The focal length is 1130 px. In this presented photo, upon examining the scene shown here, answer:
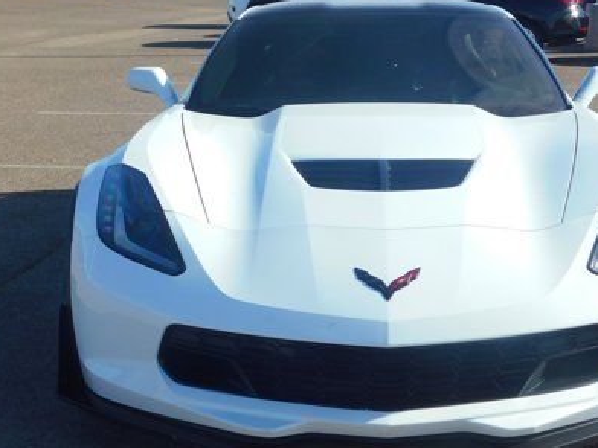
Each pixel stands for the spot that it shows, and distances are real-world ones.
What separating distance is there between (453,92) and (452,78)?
11 cm

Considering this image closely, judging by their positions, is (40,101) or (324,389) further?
(40,101)

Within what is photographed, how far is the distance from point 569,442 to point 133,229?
150cm

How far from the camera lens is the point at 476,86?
4.75 metres

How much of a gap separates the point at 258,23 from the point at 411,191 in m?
1.80

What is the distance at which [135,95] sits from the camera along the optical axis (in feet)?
42.0

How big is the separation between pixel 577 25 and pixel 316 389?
1468 centimetres

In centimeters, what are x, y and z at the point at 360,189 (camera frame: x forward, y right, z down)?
(368, 20, -11)

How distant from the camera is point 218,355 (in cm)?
327

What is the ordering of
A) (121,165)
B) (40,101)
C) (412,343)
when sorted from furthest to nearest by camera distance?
(40,101), (121,165), (412,343)

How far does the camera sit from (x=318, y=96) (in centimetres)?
466

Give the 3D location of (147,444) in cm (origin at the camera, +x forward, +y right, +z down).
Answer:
(375, -50, 73)

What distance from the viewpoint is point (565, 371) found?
3272mm

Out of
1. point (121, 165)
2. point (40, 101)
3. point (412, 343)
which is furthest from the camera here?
point (40, 101)

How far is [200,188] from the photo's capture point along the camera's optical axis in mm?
3761

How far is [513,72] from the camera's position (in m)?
4.85

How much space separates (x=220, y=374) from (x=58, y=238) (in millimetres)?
3317

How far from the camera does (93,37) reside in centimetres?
2154

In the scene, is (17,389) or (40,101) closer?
(17,389)

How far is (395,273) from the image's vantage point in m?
3.24

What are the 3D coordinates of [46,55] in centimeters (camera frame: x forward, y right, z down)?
(1769, -390, -261)

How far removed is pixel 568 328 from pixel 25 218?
4468 millimetres

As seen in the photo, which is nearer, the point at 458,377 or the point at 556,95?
the point at 458,377
